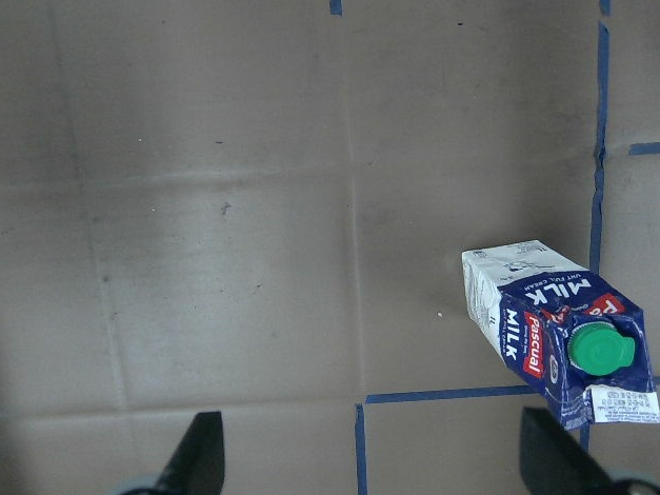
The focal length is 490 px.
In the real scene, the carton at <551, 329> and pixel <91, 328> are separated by 0.419 m, point to point.
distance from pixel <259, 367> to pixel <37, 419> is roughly 0.242 m
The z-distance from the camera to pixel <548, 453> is 0.125 m.
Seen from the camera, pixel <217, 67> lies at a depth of 0.433 m.
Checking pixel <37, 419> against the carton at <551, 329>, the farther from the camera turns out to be pixel <37, 419>.
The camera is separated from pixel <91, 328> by 0.487 m.
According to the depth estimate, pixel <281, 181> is 0.455 m from the camera.
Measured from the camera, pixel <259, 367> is 0.496 m away.
